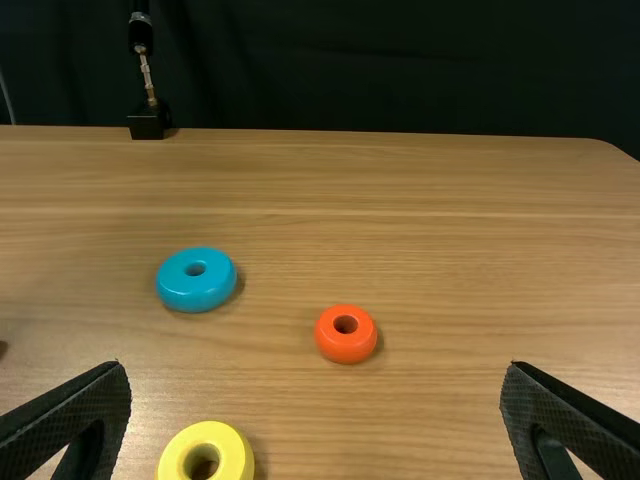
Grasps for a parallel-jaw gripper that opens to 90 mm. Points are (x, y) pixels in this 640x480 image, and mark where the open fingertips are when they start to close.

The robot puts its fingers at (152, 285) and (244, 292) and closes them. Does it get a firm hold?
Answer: Yes

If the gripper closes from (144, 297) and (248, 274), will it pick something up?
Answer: Yes

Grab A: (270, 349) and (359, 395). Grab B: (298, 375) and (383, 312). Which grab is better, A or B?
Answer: B

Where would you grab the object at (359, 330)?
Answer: [[299, 335], [390, 347]]

